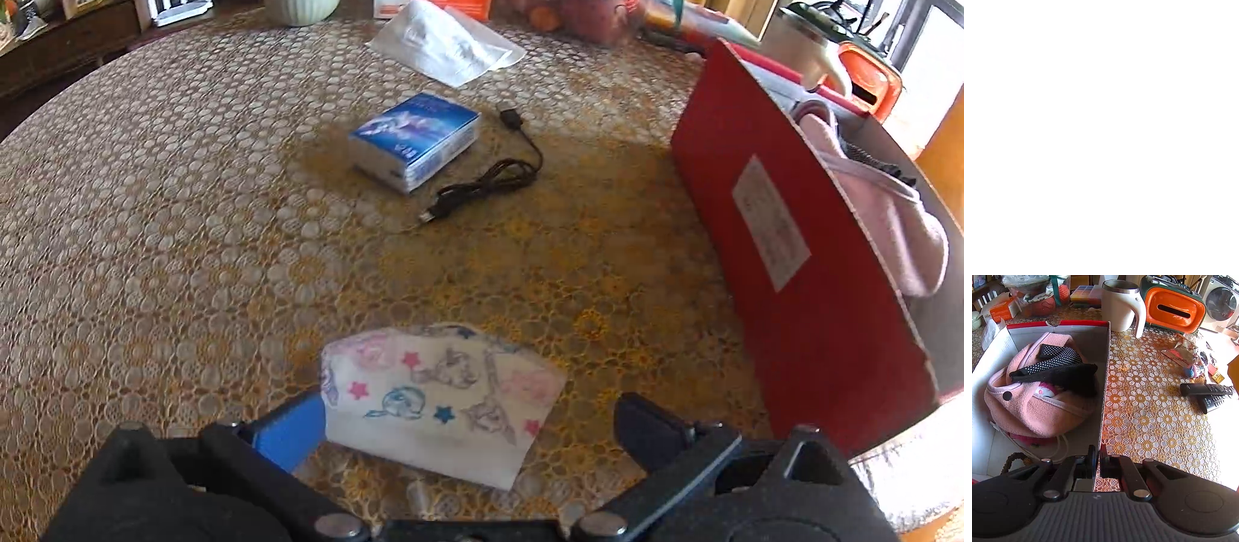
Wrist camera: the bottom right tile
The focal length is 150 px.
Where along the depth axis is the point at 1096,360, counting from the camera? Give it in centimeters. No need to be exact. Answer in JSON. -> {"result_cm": 29}
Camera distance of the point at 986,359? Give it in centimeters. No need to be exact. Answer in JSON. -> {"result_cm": 19}
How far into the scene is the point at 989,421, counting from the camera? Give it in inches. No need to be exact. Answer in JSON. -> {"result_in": 8}
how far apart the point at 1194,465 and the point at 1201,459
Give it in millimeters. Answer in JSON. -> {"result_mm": 18}
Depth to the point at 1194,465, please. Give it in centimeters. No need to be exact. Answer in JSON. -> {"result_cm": 21}
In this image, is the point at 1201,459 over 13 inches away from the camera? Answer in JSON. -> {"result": false}
